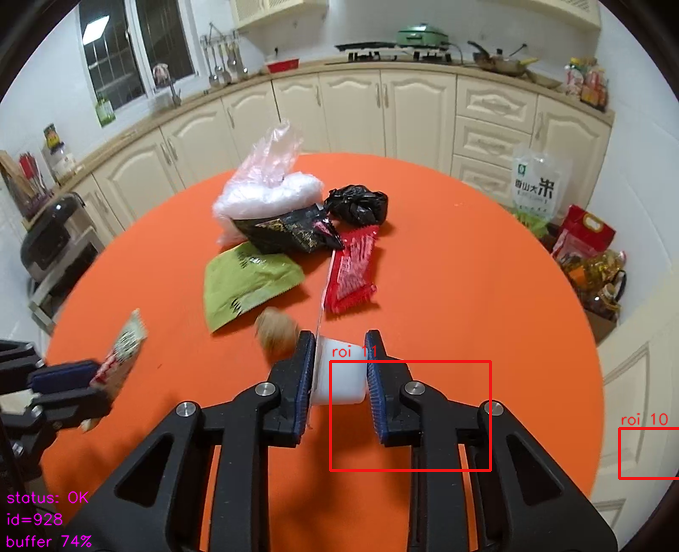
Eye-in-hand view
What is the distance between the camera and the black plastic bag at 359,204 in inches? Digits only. 8.0
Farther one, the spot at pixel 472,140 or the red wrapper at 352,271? spot at pixel 472,140
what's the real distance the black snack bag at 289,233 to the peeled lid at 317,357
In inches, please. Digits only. 3.9
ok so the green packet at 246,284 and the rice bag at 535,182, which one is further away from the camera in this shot rice bag
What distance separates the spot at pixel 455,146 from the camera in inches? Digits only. 45.9
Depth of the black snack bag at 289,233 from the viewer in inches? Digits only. 7.0
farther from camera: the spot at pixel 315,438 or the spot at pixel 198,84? spot at pixel 198,84
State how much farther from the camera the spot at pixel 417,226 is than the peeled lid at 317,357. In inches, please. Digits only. 4.0
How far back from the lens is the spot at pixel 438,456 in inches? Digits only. 2.0
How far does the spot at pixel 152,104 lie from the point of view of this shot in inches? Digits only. 46.4
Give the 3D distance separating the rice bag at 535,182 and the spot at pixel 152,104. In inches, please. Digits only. 92.0
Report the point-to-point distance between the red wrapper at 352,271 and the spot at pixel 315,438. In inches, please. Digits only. 4.1
